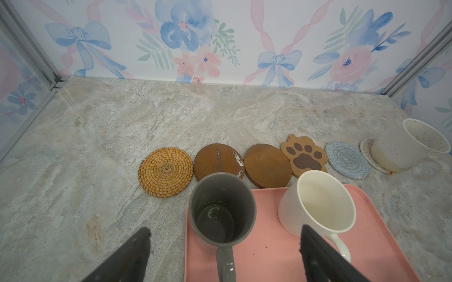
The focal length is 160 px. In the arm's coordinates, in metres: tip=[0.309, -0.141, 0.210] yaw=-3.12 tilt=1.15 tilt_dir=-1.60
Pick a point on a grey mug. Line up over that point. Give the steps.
Grey mug: pixel (222, 204)
Spot straight below the gripper: (205, 265)
Offset right in the image ~ 0.024 m
Offset up in the image ~ 0.083 m
Image right, in the arm's axes = (cos(yaw), sin(yaw)) = (cos(-3.12), sin(-3.12)) = (-1.000, -0.022)
Image up, in the arm's axes = (-sin(yaw), cos(yaw)) = (0.022, -1.000)
Move = offset right * image right + offset up * image up = 0.024 * (-1.000, -0.022) + 0.083 * (0.022, -1.000) = (-0.022, -0.084) m
New position = tip + move = (0.309, -0.141) + (-0.022, -0.084) = (0.287, -0.225) m
Length of the move = sqrt((-0.022)**2 + (-0.084)**2) = 0.087 m
Lined up to begin with (within 0.02 m)? 0.087 >= 0.02, so no
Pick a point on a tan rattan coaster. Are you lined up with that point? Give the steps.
Tan rattan coaster: pixel (165, 171)
Spot straight below the gripper: (205, 265)
Offset right in the image ~ -0.090 m
Offset up in the image ~ 0.145 m
Image right, in the arm's axes = (cos(yaw), sin(yaw)) = (cos(-3.12), sin(-3.12)) = (-1.000, -0.022)
Image up, in the arm's axes = (-sin(yaw), cos(yaw)) = (0.022, -1.000)
Move = offset right * image right + offset up * image up = -0.090 * (-1.000, -0.022) + 0.145 * (0.022, -1.000) = (0.093, -0.143) m
New position = tip + move = (0.309, -0.141) + (0.093, -0.143) = (0.402, -0.284) m
Length of the move = sqrt(0.093**2 + (-0.143)**2) = 0.171 m
Lined up (within 0.02 m)? 0.171 >= 0.02, so no
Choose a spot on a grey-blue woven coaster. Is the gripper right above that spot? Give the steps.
Grey-blue woven coaster: pixel (347, 161)
Spot straight below the gripper: (205, 265)
Offset right in the image ~ 0.344 m
Offset up in the image ~ 0.198 m
Image right, in the arm's axes = (cos(yaw), sin(yaw)) = (cos(-3.12), sin(-3.12)) = (-1.000, -0.022)
Image up, in the arm's axes = (-sin(yaw), cos(yaw)) = (0.022, -1.000)
Move = offset right * image right + offset up * image up = 0.344 * (-1.000, -0.022) + 0.198 * (0.022, -1.000) = (-0.340, -0.206) m
New position = tip + move = (0.309, -0.141) + (-0.340, -0.206) = (-0.031, -0.347) m
Length of the move = sqrt((-0.340)**2 + (-0.206)**2) = 0.398 m
Lined up (within 0.02 m)? 0.398 >= 0.02, so no
